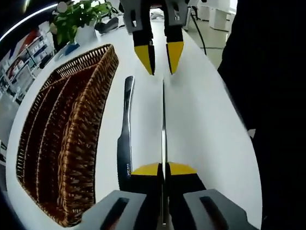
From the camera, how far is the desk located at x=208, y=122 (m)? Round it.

0.14

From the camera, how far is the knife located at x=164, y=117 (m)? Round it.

0.15

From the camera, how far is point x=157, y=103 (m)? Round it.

0.17

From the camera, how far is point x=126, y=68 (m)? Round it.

0.24

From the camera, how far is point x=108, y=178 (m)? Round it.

0.12

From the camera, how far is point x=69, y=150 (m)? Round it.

0.09

